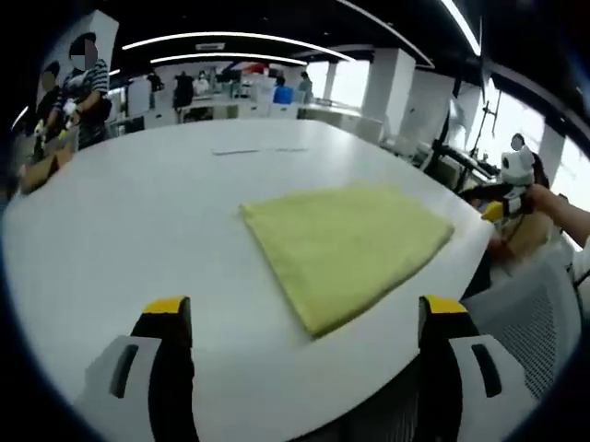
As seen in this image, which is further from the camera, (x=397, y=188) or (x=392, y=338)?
(x=397, y=188)

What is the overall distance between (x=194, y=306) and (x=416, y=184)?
62.3 centimetres

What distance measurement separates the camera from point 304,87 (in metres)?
3.410

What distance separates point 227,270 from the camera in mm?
212

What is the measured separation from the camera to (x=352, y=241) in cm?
28.4

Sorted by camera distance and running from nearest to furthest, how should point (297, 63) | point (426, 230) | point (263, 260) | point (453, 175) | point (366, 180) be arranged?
point (263, 260)
point (426, 230)
point (366, 180)
point (453, 175)
point (297, 63)

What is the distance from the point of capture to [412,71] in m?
2.896

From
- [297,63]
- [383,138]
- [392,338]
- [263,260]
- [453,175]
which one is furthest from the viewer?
[297,63]

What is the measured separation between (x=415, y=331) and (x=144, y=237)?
0.377m

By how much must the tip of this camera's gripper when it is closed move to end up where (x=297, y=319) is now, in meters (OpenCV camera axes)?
(-0.004, 0.051, 0.051)

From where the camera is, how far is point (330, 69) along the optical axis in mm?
4749

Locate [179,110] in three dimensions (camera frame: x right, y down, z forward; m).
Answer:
(-1.444, -1.244, 1.682)

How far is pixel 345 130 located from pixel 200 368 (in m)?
3.294

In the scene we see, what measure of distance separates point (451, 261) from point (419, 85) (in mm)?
4883

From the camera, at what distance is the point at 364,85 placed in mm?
4075

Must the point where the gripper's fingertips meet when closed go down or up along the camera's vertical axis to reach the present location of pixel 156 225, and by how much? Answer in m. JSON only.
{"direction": "up", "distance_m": 0.039}

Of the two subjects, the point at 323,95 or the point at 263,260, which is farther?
the point at 323,95

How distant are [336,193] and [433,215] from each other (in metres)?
0.248

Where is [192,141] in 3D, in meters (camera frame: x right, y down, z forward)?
(-0.379, -0.261, 0.552)

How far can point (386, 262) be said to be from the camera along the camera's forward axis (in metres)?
0.253

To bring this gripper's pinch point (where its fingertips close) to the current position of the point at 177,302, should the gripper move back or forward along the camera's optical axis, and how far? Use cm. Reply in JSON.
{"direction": "back", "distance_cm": 4.9}

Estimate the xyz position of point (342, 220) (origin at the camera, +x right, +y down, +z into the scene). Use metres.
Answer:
(0.065, 0.004, 0.322)

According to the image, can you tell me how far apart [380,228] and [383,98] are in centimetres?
421.6

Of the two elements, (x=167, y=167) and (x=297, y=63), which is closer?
(x=167, y=167)

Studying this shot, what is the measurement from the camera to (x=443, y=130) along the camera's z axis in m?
0.696

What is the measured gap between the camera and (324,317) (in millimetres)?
177

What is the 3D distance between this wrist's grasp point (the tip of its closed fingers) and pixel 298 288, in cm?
8.4
